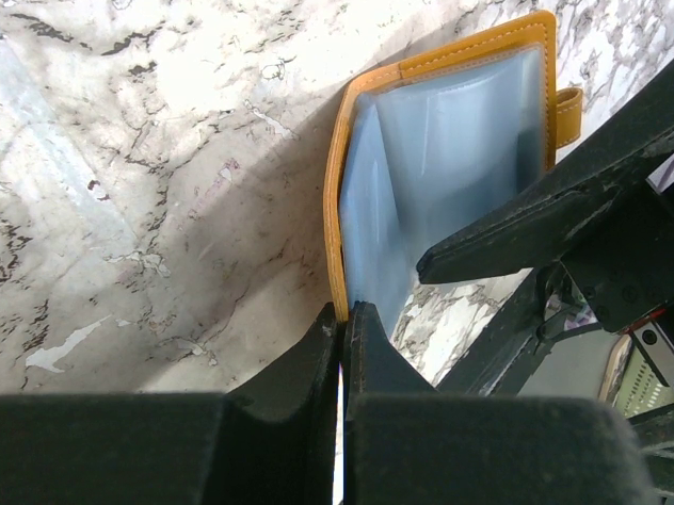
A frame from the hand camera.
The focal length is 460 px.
Q: how far r the fingers from the card holder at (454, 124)
A: About 76 mm
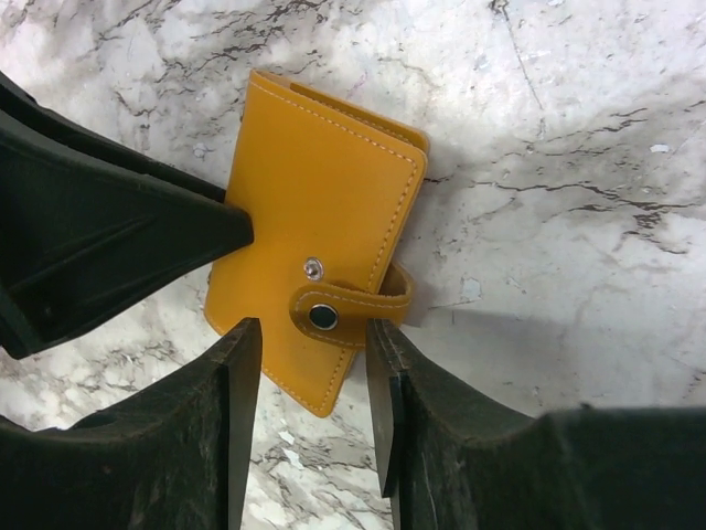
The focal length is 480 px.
Q: how far r the fingers from the silver snap at (311, 265)
A: About 26 mm
